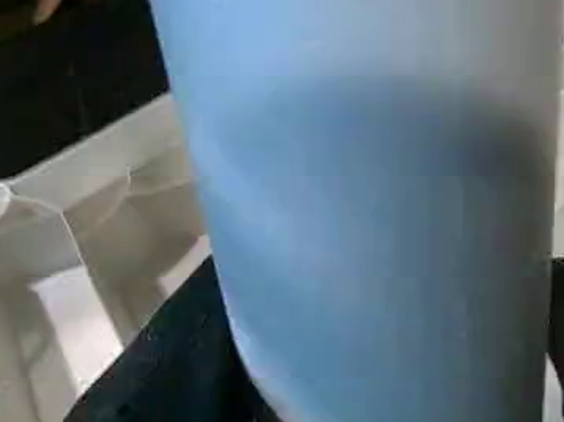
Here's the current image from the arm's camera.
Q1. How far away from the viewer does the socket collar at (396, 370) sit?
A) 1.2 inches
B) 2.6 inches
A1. B)

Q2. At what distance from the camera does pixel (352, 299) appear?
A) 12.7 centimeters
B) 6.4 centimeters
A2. B)

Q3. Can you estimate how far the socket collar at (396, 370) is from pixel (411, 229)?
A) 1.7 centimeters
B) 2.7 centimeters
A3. A)

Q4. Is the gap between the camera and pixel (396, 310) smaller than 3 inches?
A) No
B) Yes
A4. B)

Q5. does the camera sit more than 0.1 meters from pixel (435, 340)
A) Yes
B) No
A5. B)

